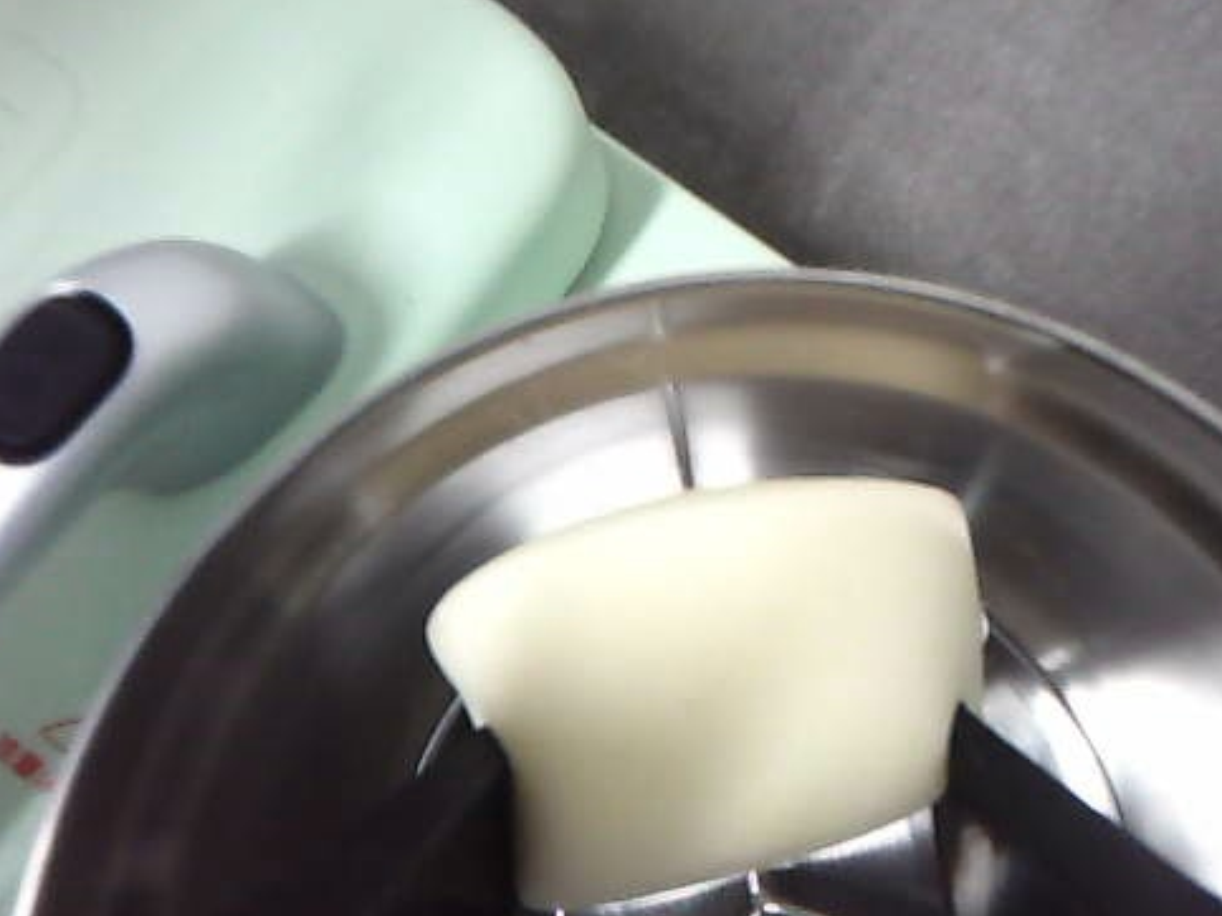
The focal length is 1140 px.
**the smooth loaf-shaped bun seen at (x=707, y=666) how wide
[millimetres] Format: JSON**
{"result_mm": 51}

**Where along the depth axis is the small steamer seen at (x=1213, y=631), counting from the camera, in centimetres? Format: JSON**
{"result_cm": 12.4}

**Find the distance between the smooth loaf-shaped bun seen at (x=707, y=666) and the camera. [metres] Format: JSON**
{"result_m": 0.108}

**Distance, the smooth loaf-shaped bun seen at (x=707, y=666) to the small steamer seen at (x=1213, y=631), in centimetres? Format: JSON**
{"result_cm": 5.7}

